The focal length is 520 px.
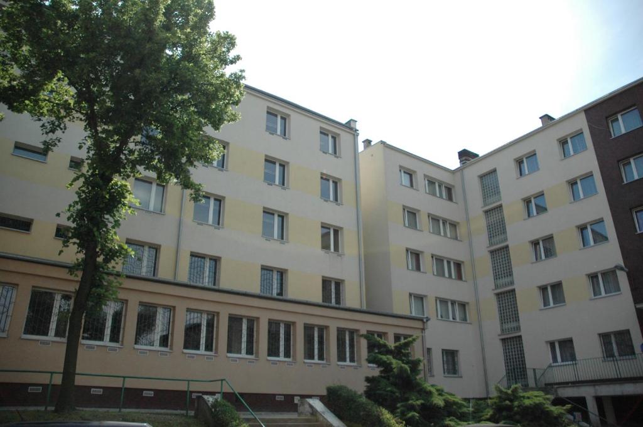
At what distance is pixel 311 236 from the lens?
88.6ft

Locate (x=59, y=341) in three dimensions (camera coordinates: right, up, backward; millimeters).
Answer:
(-8256, -4034, -16531)

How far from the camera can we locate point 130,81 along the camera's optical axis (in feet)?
48.0

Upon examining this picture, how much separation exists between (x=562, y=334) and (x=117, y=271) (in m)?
23.0

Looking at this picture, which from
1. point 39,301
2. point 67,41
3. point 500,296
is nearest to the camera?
point 67,41

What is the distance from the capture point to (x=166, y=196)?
22828mm

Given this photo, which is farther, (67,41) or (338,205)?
(338,205)

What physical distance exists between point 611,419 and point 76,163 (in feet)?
87.0

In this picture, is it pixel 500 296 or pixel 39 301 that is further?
pixel 500 296

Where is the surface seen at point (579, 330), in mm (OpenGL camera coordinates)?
(13383, -6082, -27188)

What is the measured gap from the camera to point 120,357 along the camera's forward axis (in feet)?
56.8

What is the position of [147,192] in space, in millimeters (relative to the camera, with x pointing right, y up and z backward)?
(-7525, 925, -22750)

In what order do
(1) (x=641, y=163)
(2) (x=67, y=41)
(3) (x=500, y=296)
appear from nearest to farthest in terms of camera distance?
(2) (x=67, y=41) < (1) (x=641, y=163) < (3) (x=500, y=296)

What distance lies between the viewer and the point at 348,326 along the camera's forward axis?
925 inches

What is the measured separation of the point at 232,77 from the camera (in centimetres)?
1692

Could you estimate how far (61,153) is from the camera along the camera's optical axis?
2078 cm

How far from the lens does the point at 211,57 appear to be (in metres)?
16.5

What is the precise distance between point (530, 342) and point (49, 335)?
2425 centimetres

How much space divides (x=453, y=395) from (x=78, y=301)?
44.2 ft

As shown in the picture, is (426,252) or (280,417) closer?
(280,417)

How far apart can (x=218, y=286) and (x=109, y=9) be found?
12.4 m

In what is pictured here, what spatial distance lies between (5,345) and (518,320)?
25.9 meters

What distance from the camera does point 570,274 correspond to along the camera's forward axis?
93.4 ft
